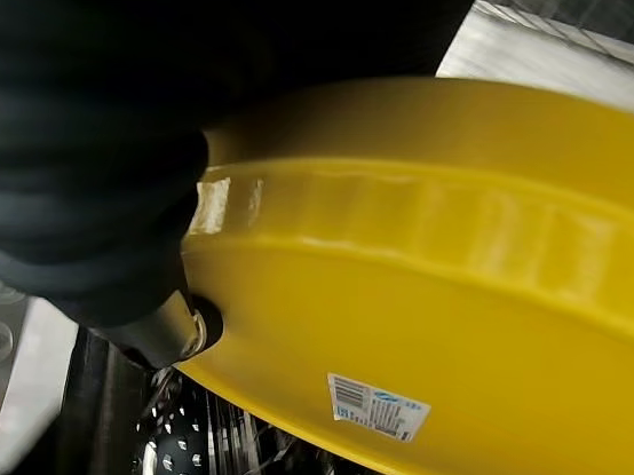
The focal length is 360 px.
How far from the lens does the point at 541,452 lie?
0.126m

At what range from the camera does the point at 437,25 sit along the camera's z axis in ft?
0.314

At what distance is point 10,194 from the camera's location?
49 millimetres

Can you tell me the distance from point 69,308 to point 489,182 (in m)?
0.083

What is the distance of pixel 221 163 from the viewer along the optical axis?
0.076m

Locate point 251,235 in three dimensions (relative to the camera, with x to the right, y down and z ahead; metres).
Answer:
(-0.013, 0.000, 0.072)

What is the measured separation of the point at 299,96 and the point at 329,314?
0.056 m

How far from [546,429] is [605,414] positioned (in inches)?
0.79

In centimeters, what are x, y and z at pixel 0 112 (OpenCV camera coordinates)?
(-3.8, -1.5, 4.1)

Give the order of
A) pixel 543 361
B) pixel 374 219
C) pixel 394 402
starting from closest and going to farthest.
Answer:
pixel 374 219, pixel 543 361, pixel 394 402

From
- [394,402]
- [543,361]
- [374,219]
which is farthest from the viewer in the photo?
[394,402]

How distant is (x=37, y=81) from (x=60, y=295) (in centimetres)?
4.1

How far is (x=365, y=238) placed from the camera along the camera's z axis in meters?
0.063

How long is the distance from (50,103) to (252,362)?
0.127 metres

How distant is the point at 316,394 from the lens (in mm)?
153

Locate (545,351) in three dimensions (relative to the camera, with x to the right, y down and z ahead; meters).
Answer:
(0.052, 0.026, 0.087)

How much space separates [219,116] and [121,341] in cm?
6.0

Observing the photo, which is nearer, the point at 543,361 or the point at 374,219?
the point at 374,219

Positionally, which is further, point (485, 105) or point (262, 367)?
point (262, 367)

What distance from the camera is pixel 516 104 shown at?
0.066m

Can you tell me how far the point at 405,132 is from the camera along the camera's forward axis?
0.215 ft

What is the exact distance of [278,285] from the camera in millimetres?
97
